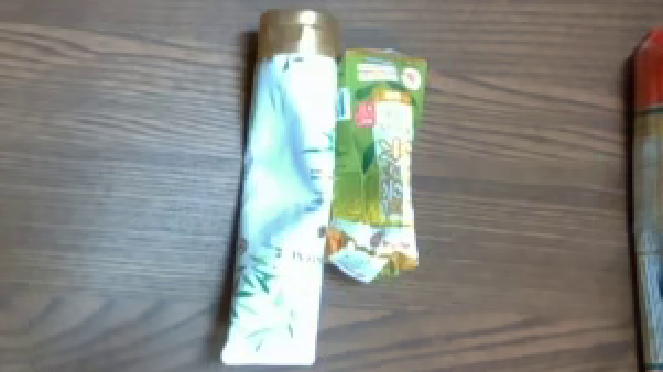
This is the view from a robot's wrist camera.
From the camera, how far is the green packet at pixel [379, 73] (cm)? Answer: about 43 cm
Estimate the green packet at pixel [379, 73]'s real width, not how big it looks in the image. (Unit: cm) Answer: about 4 cm
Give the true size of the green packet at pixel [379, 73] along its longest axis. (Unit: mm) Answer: about 139 mm
